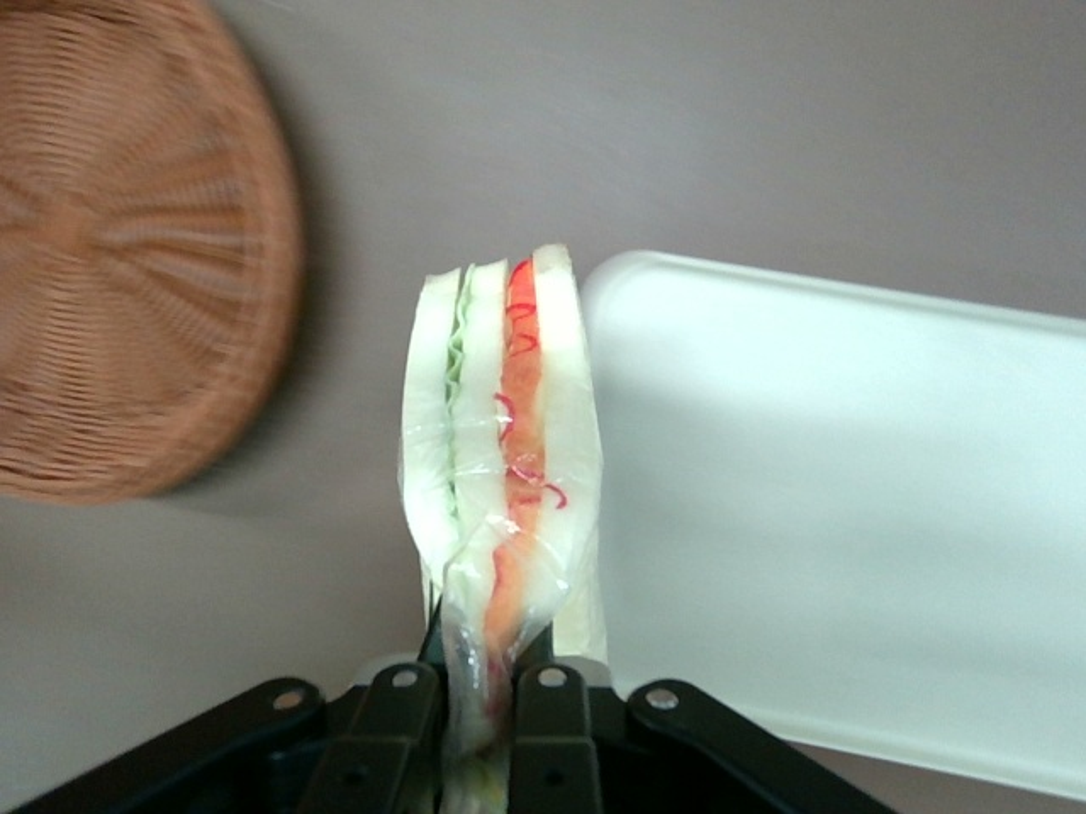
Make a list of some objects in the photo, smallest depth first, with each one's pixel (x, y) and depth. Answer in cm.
1. brown wicker basket: [150, 239]; 35.4 cm
2. white rectangular tray: [852, 518]; 36.5 cm

